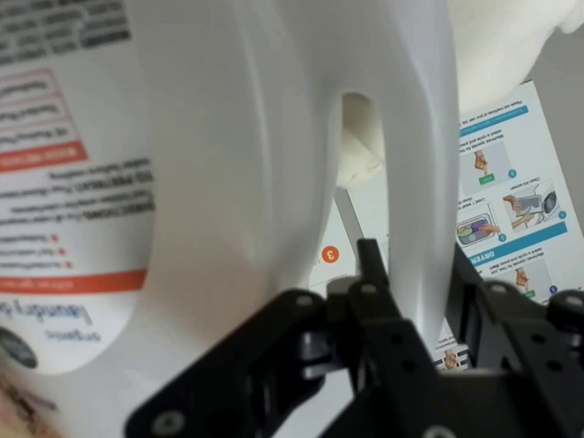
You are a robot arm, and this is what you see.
Could you estimate how far point (564, 308) is from the camera?
=> About 11.5 cm.
Could you estimate how far point (261, 384) is from the camera?
=> About 10.0 cm.
Could you estimate how far point (524, 194) is from the camera?
=> About 85.0 cm.
Could you estimate how far point (388, 106) is from the camera?
=> About 13.4 cm.
Could you estimate how far point (458, 235) is from the camera?
=> About 86.1 cm.
Could you estimate how far point (572, 140) is from the camera?
=> About 84.2 cm.
